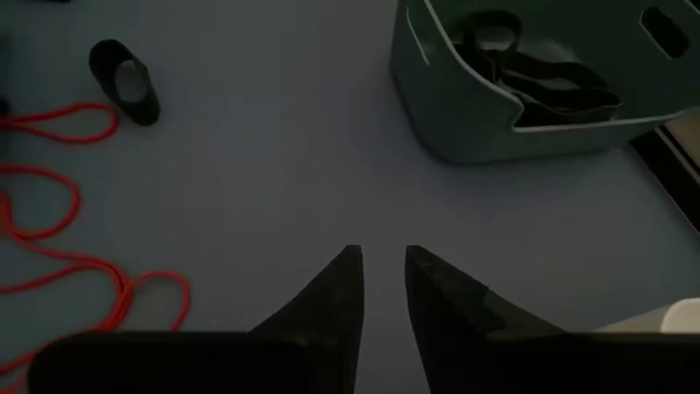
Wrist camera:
estimated depth of the point at x=49, y=115:
20.3 cm
3D dist the point at x=49, y=115 to the point at x=489, y=185:
27.3 cm
less depth (the point at x=619, y=271 vs the point at x=185, y=258):
The point at x=185, y=258
the point at x=225, y=247 to the point at x=576, y=253 straight line:
21.5 cm
